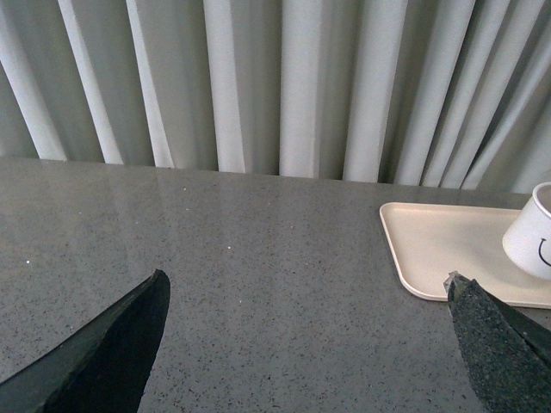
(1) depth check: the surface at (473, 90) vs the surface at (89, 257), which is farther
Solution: surface at (473, 90)
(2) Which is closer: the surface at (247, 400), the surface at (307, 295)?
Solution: surface at (247, 400)
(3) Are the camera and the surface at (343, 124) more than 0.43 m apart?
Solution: Yes.
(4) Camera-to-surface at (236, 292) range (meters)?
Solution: 0.42
